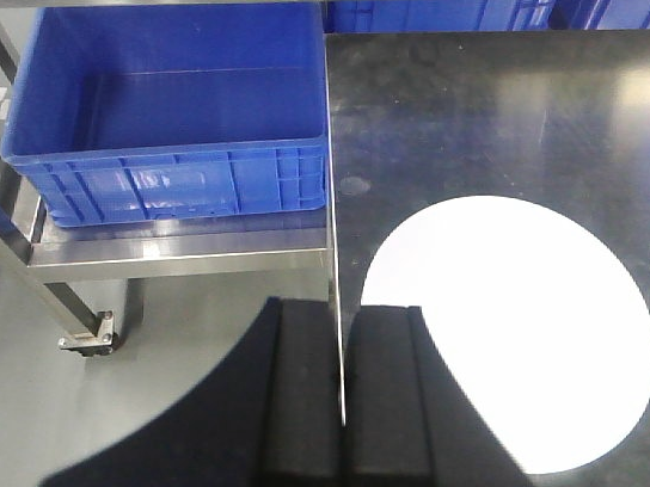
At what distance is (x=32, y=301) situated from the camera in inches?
48.82

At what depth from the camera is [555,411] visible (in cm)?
36.9

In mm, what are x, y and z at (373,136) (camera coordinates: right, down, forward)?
(39, -86, 473)

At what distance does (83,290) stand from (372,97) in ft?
3.140

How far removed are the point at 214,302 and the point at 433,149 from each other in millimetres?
853

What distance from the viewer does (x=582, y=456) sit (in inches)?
13.70

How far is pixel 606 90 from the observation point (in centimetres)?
49.8

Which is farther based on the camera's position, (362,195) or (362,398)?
(362,195)

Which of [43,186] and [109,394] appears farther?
[109,394]

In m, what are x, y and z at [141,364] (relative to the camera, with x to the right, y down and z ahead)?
(-0.355, 0.234, 1.172)

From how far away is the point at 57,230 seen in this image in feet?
2.858

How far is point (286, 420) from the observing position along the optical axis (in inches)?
3.30

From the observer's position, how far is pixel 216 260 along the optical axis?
85.9cm

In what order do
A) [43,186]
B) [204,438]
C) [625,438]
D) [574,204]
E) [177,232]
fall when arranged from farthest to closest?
[177,232], [43,186], [574,204], [625,438], [204,438]

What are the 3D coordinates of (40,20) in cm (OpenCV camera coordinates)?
(-41.2, -32.3, 85.2)

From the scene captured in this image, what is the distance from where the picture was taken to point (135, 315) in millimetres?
1223

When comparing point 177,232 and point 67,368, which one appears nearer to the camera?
point 177,232

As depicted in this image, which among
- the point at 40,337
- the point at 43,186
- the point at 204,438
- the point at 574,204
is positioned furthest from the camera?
the point at 40,337

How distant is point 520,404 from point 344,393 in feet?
1.031

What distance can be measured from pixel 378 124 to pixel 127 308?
0.905m

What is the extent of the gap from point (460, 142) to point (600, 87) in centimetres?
13.9

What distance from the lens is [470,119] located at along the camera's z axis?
18.96 inches

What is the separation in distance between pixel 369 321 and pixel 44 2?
1.531 feet
